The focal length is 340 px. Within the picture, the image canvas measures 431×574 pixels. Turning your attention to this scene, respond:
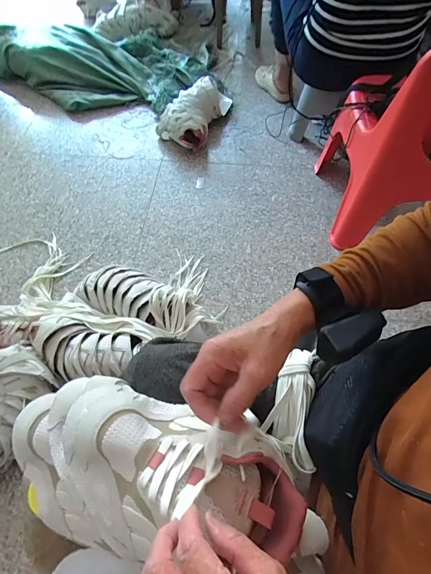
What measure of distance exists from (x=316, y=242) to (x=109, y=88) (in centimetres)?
109.9

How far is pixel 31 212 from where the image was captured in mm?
1171

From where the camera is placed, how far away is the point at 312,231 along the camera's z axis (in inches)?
43.24

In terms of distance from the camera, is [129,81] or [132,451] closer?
[132,451]

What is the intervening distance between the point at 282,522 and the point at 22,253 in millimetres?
1070

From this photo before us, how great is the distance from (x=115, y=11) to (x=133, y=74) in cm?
39.8

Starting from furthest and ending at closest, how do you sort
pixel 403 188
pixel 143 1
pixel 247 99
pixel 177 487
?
pixel 143 1, pixel 247 99, pixel 403 188, pixel 177 487

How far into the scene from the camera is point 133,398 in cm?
37.7

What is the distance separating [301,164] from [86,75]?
3.193ft

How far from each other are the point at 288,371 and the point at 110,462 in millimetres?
231

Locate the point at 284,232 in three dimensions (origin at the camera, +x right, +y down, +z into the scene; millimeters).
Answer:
(222, -176, 1099)

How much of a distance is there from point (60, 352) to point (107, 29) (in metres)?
1.53

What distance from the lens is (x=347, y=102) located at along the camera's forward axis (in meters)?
1.00

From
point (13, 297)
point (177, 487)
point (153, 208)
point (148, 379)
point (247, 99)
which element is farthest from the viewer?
point (247, 99)

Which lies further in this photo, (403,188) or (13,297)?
(13,297)

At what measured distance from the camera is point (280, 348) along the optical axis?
0.31 m

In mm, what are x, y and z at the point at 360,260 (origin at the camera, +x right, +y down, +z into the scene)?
(142, -26, 335)

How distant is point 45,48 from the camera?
1437 millimetres

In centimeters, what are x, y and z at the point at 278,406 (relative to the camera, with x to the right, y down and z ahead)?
(8.0, 15.1, 43.2)

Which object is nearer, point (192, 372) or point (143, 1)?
point (192, 372)

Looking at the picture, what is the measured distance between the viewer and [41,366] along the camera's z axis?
2.494 ft

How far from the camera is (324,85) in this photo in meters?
1.14

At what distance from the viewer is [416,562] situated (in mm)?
246
